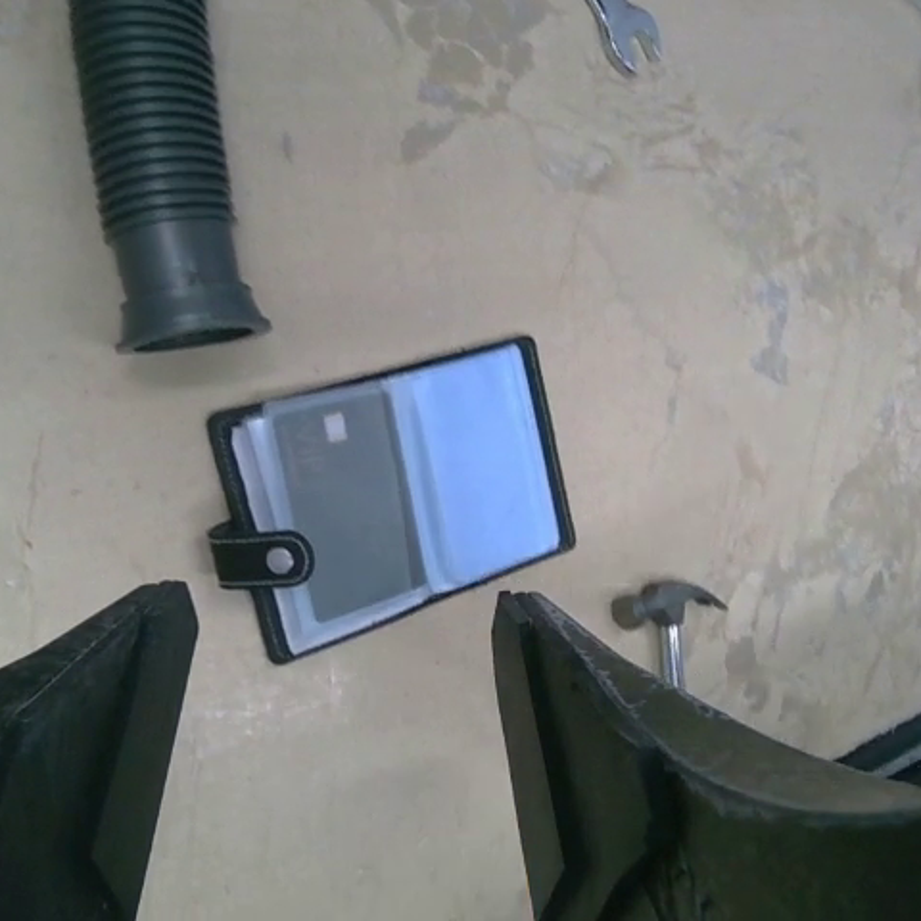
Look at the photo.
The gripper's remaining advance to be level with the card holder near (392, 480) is 0.146 m.
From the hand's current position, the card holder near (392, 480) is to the right.
